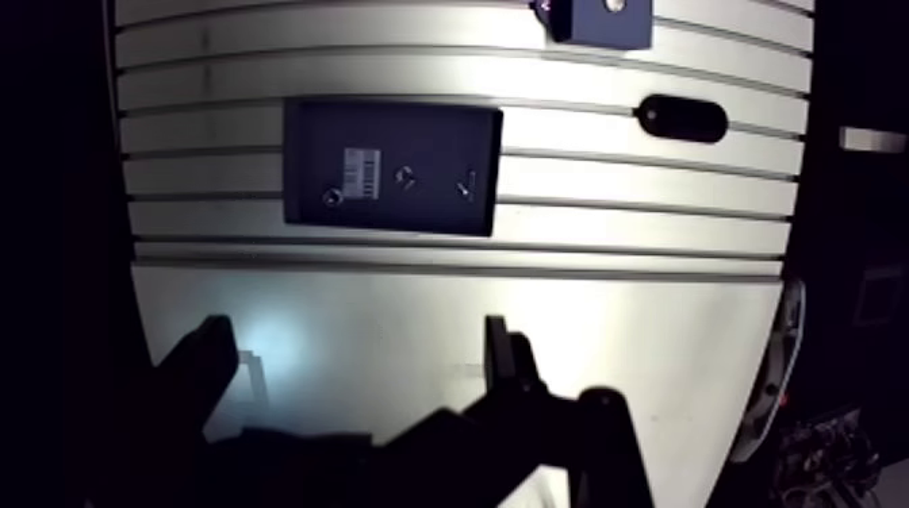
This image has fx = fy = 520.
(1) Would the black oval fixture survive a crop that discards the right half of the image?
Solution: No.
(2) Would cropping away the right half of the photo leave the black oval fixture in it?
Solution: No.
